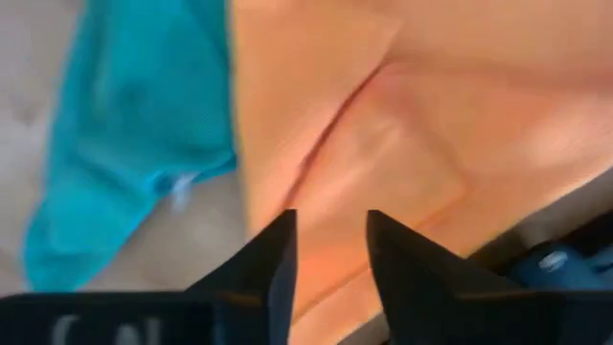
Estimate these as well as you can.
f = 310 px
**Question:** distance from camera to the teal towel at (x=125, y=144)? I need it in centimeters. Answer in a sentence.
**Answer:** The teal towel at (x=125, y=144) lies at roughly 18.2 centimeters from the camera.

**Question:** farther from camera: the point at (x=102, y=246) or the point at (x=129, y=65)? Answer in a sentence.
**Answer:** Checking the point at (x=102, y=246) against the point at (x=129, y=65), the farther from the camera turns out to be the point at (x=102, y=246).

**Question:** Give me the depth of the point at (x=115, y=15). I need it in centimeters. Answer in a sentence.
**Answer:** Looking through the camera, the point at (x=115, y=15) is about 15.3 centimeters away.

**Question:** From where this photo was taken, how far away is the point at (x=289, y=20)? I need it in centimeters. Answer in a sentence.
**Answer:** The point at (x=289, y=20) appears at a camera distance of 13.2 centimeters.

